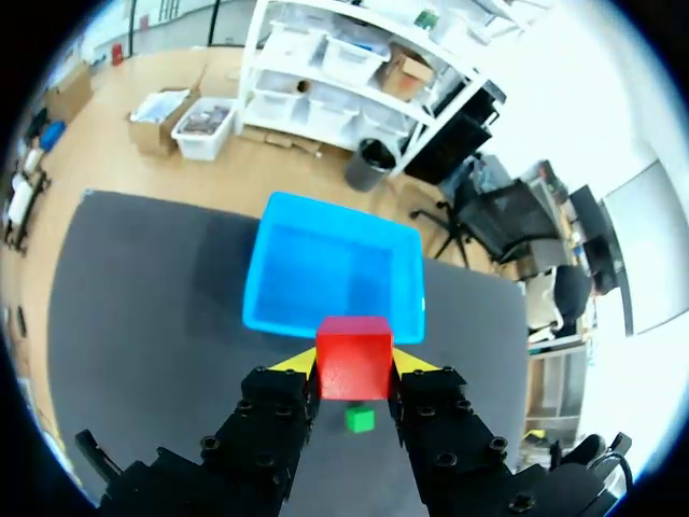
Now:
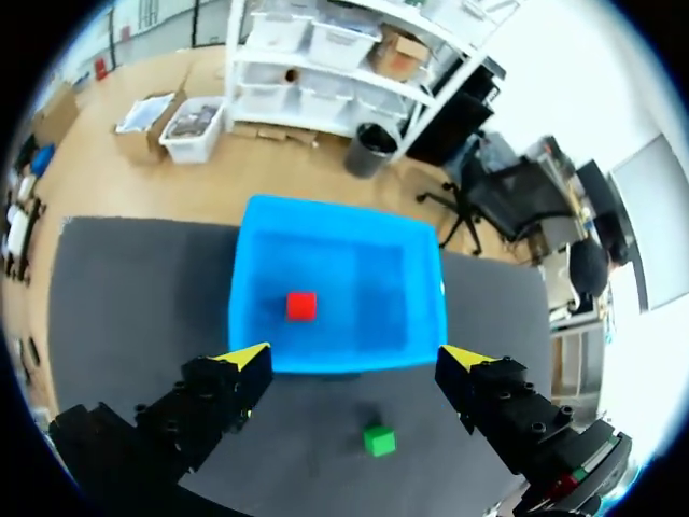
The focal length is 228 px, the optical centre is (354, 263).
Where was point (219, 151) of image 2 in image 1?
[227, 151]
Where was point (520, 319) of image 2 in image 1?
[498, 327]
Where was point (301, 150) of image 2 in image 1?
[305, 159]
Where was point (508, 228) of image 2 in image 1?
[496, 249]
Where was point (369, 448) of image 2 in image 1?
[350, 424]
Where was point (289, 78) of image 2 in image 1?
[300, 88]
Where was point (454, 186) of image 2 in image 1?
[447, 205]
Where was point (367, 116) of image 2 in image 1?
[370, 132]
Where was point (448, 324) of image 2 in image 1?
[427, 326]
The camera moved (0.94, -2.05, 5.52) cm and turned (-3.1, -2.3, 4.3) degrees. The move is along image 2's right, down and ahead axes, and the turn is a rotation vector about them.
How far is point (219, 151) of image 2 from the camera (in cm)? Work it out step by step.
In image 1: (227, 151)
Lens distortion: too large to triangulate
Depth ≈ 104.6 cm
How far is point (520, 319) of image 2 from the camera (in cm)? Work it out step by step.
In image 1: (498, 327)
Lens distortion: too large to triangulate
Depth ≈ 41.4 cm
